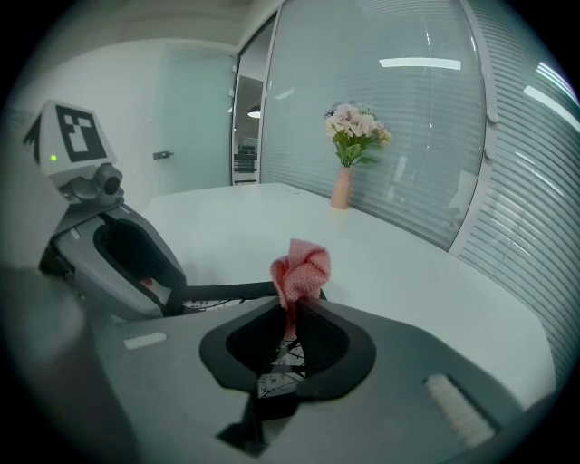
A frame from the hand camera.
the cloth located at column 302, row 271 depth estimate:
10.6 cm
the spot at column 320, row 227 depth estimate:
28.9 cm
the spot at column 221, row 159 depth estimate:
149.3 cm
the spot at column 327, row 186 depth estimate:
54.5 cm
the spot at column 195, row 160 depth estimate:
130.8 cm
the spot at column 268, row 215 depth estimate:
32.1 cm
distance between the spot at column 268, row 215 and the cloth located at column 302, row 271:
23.3 cm
